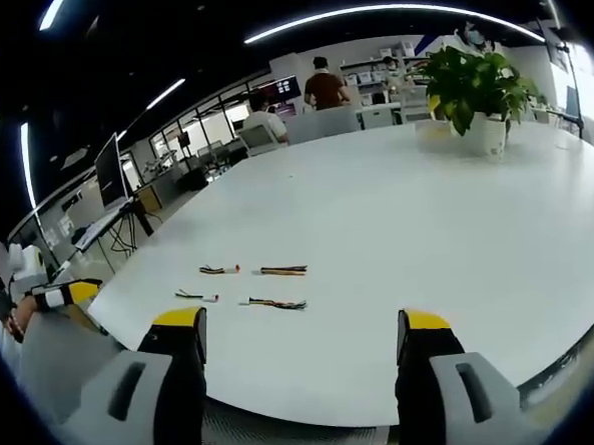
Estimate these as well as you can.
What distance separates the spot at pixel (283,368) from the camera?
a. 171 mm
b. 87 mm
a
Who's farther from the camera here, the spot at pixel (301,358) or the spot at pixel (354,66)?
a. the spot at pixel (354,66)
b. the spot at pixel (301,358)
a
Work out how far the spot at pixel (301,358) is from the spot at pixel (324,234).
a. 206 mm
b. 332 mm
a
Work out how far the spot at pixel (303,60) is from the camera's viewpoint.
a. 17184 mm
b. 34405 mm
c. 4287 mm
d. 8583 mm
c
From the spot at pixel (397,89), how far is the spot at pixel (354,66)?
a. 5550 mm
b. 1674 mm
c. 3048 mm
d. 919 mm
b
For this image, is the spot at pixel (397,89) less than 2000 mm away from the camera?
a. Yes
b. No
b
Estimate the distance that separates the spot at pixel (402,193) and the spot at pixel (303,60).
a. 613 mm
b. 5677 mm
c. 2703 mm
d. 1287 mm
b
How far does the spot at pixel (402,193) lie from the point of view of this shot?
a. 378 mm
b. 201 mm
a
